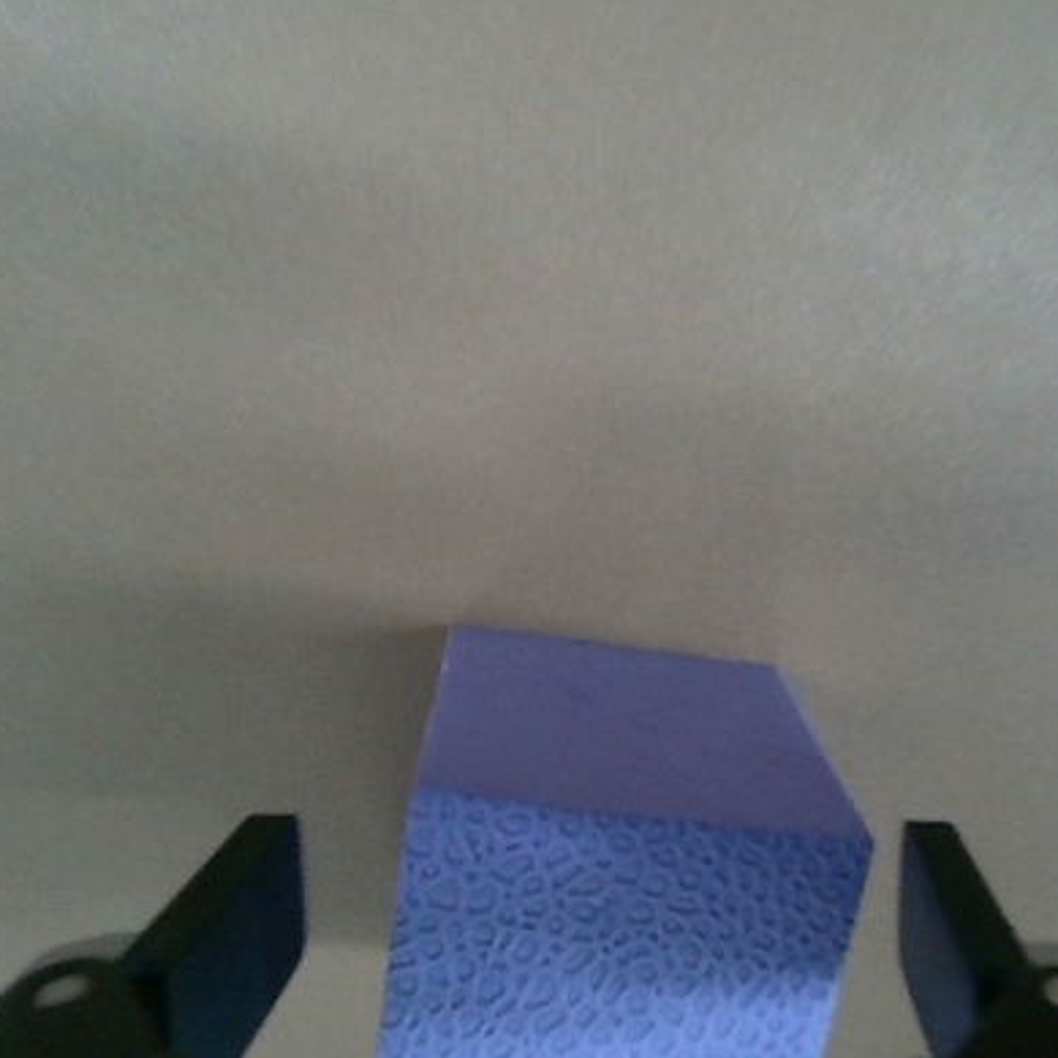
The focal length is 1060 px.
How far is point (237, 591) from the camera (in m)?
0.178
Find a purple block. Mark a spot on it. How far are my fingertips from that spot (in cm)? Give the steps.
Where the fingertips would meet: pixel (600, 883), depth ~ 16.4 cm
Purple block: pixel (618, 896), depth ~ 13.2 cm
Forward = object depth - fingertip depth = 13.2 - 16.4 = -3.2 cm
Right of the fingertips ~ 0.4 cm
Down from the fingertips ~ -1.1 cm
Distance = sqrt(forward**2 + right**2 + down**2) = sqrt((-3.2)**2 + 0.4**2 + (-1.1)**2) = 3.4 cm
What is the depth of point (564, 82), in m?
0.166
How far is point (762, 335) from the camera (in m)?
0.179
